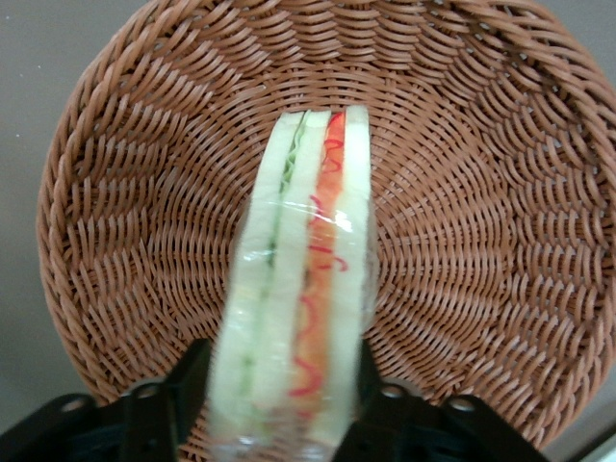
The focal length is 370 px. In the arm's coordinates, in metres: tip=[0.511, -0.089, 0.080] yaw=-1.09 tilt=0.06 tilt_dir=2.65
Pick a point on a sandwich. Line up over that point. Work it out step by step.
Sandwich: at (299, 289)
Going straight down, the gripper lands at: (283, 355)
Error right in the picture ≈ 0.010 m
Error up in the picture ≈ 0.038 m
Picture right, in the arm's axes = (cos(yaw), sin(yaw)) = (cos(-1.09), sin(-1.09)) = (0.462, -0.887)
Picture up, in the arm's axes = (-sin(yaw), cos(yaw)) = (0.887, 0.462)
Move = error right · picture right + error up · picture up = 0.010 · (0.462, -0.887) + 0.038 · (0.887, 0.462) = (0.038, 0.009) m
Goal = tip + move = (0.511, -0.089) + (0.038, 0.009) = (0.549, -0.080) m
Length of the move = √(0.038² + 0.009²) = 0.039 m
Lined up to begin with (within 0.02 m)? 0.039 ≥ 0.02, so no
